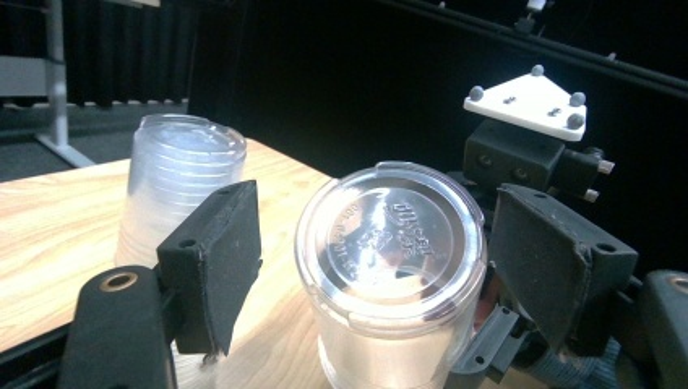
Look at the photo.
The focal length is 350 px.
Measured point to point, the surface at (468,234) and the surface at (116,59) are 2473mm apart.
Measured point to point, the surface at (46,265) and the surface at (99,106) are 2218mm apart.
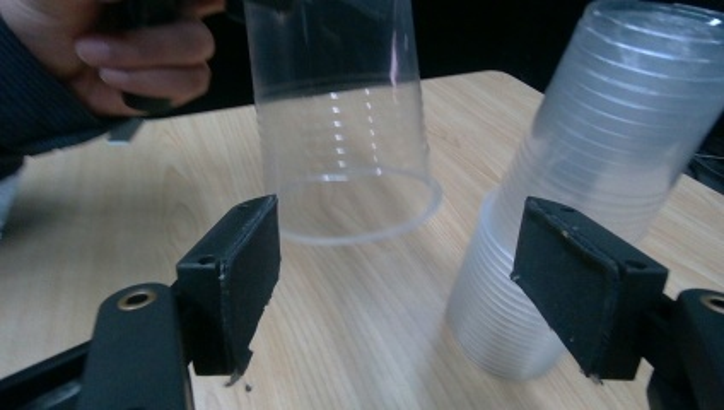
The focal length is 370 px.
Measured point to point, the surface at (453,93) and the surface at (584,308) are 463mm apart.
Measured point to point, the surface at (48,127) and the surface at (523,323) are 259mm apart.
